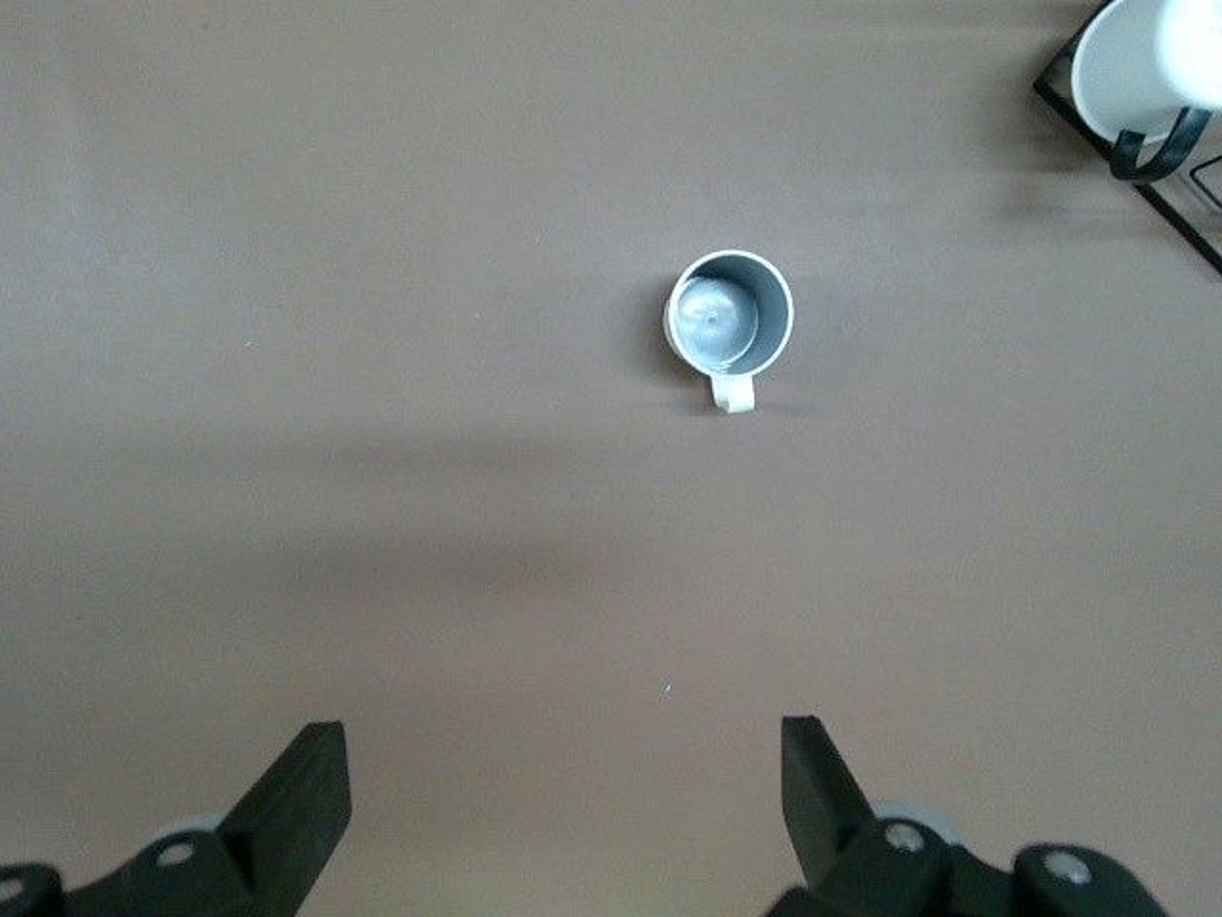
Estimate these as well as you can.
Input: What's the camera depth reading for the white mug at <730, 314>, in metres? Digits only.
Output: 0.563
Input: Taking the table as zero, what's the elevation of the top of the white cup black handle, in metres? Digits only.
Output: 0.128
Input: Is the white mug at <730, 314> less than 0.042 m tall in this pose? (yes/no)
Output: No.
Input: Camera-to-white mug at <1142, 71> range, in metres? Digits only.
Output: 0.437
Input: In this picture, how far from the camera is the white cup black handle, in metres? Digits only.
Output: 0.424
